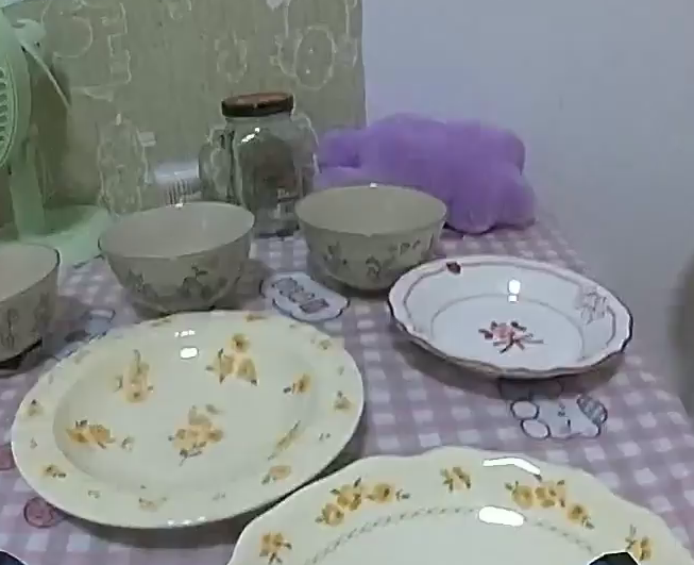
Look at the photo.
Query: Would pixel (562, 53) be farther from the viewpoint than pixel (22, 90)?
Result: yes
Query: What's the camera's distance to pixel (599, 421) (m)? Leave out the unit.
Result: 0.388
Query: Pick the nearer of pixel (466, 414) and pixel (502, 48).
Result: pixel (466, 414)
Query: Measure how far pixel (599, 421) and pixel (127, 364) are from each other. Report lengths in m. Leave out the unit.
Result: 0.312
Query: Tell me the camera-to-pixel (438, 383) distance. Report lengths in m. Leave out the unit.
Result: 0.432
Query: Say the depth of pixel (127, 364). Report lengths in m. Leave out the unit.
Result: 0.419
